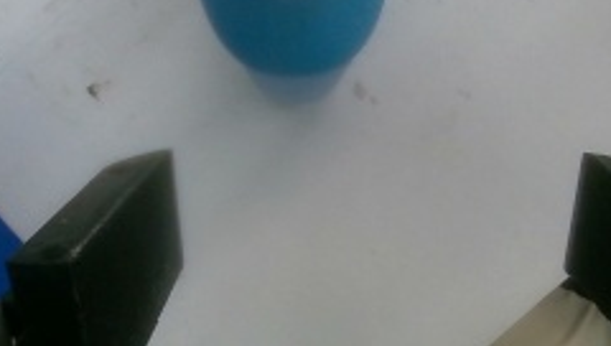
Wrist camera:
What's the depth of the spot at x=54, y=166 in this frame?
It's 0.303 m away.
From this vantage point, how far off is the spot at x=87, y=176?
0.304 m, roughly.
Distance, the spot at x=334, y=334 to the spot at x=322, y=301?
~0.021 m
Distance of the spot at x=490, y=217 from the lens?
The spot at x=490, y=217 sits about 0.311 m away.
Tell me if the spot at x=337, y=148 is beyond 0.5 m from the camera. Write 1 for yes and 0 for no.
0
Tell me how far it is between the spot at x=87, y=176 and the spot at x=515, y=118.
Just about 0.239 m.
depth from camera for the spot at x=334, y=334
The spot at x=334, y=334 sits about 0.316 m away.
